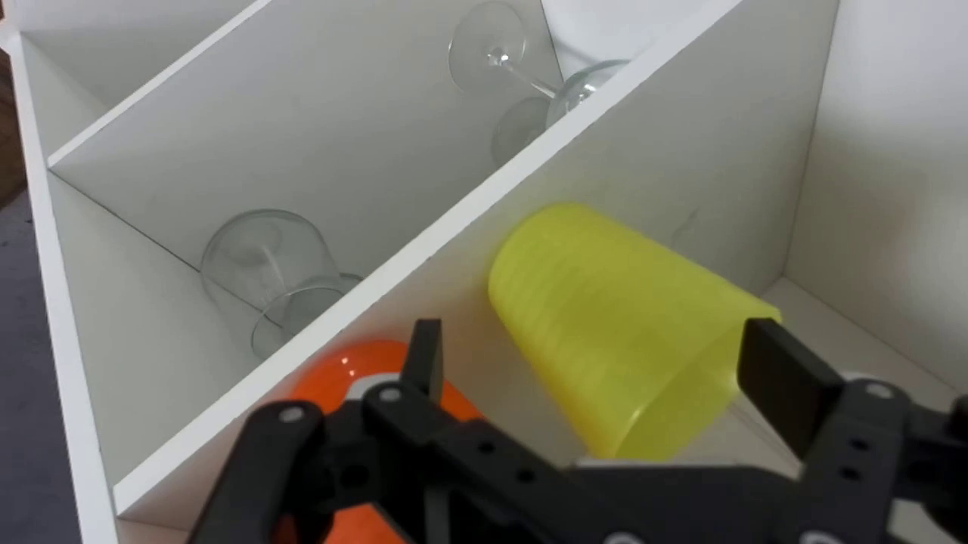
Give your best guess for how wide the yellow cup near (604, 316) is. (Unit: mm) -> 67 mm
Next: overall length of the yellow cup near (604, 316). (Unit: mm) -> 96 mm
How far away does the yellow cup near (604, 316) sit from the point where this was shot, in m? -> 0.175 m
